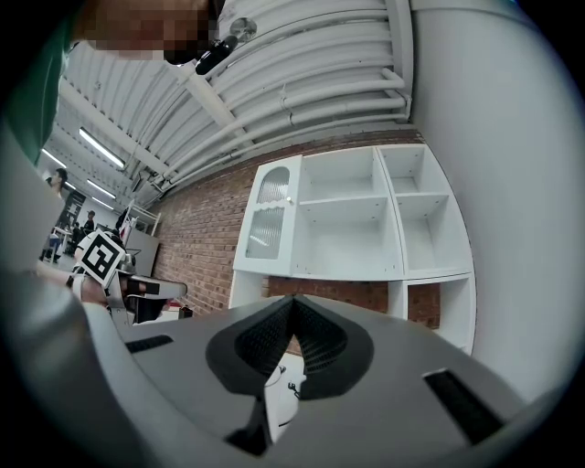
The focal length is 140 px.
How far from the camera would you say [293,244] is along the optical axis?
1.840 ft

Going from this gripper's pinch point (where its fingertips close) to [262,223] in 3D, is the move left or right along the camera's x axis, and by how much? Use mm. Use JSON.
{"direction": "left", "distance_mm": 142}

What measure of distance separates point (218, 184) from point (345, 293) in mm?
1912

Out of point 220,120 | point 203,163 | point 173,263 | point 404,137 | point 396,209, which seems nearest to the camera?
point 396,209

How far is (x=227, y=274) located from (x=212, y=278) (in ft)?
0.643

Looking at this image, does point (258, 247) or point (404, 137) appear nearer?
point (258, 247)

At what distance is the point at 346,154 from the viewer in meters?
0.690

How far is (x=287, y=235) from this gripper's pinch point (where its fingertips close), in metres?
0.473

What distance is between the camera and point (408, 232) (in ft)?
2.031

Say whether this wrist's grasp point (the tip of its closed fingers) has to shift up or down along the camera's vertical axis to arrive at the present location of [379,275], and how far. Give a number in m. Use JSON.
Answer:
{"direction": "down", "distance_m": 0.112}

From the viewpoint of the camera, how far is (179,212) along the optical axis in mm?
1923

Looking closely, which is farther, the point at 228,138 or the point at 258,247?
the point at 228,138

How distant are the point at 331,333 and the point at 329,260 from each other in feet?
2.294

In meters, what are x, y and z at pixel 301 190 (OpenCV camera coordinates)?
(0.042, -0.191, 0.687)

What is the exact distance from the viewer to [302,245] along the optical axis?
0.647m

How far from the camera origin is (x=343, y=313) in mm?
75

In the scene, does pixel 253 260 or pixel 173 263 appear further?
pixel 173 263

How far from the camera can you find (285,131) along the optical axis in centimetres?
126.4

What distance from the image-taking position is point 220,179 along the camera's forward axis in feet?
5.644

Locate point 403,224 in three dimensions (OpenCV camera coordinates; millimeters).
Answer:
(610, -19, 641)

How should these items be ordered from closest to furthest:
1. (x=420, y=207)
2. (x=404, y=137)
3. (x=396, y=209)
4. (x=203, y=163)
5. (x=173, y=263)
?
(x=396, y=209) < (x=420, y=207) < (x=404, y=137) < (x=173, y=263) < (x=203, y=163)

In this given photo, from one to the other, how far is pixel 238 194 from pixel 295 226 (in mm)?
1074

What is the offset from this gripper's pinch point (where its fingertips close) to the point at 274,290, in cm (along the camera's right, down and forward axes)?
(-11.3, 35.5, 74.5)

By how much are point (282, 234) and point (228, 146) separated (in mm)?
1480

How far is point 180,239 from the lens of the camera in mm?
1594

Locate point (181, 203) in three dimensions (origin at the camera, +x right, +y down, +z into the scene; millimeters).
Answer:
(-1978, -436, 2036)

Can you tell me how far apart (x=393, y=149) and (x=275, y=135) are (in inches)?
46.85
